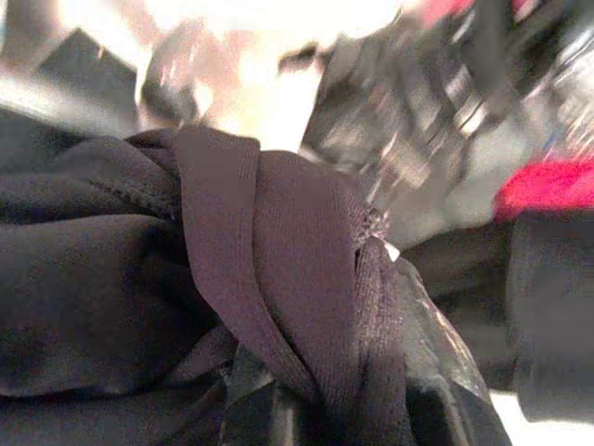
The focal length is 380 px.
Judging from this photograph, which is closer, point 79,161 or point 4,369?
point 4,369

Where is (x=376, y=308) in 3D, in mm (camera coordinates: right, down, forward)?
(12, 14, 61)

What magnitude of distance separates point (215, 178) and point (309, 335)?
35mm

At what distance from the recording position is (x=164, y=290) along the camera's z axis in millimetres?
78

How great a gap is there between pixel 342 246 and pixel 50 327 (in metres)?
0.051

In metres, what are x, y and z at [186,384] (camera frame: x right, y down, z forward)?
(-0.023, 0.033, 0.077)

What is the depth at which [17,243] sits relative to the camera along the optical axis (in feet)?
0.218

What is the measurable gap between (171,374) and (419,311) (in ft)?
0.166

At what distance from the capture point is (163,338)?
75mm

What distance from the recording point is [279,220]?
6.4cm

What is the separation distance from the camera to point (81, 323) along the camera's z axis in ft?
0.213

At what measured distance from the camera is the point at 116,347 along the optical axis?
0.225ft

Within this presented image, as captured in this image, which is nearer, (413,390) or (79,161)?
(413,390)

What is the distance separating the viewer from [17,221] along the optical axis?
77mm

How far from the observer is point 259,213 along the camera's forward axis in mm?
65

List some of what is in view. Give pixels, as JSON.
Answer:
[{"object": "dark garment", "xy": [186, 306]}]
